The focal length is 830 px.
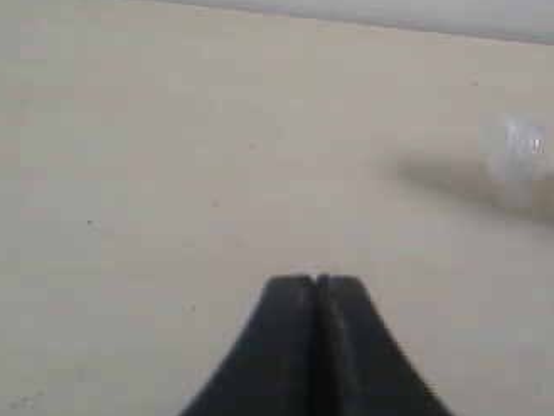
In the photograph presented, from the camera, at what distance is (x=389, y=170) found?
51.7 centimetres

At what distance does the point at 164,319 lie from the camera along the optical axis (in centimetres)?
40.1

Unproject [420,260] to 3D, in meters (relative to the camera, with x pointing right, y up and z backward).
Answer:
(0.079, -0.029, -0.462)

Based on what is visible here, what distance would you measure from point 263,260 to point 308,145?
10.8 cm

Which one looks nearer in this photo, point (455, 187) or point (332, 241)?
point (332, 241)

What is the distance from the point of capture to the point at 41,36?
0.559 metres

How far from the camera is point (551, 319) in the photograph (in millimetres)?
447

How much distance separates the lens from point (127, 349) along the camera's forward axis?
38.5cm

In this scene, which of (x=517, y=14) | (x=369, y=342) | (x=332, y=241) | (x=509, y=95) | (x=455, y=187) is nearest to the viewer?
(x=369, y=342)

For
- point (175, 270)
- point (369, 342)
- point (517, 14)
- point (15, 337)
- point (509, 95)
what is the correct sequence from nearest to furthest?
point (369, 342)
point (15, 337)
point (175, 270)
point (509, 95)
point (517, 14)

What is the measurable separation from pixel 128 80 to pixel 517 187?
0.857 ft

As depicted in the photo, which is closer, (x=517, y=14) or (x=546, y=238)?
(x=546, y=238)

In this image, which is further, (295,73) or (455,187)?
(295,73)

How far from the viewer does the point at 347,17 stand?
0.656 m

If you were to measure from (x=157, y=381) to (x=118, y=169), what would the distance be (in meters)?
0.143

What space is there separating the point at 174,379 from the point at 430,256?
16.4 cm

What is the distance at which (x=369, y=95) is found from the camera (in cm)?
57.8

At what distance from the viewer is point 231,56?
1.916 feet

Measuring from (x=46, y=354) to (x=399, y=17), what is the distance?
41.2 centimetres

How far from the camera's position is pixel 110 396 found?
0.366 m

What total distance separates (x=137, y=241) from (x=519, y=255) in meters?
0.217

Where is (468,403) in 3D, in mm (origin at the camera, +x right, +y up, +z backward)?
(90, -90, -396)

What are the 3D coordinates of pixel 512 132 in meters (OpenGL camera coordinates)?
(0.144, 0.046, -0.500)
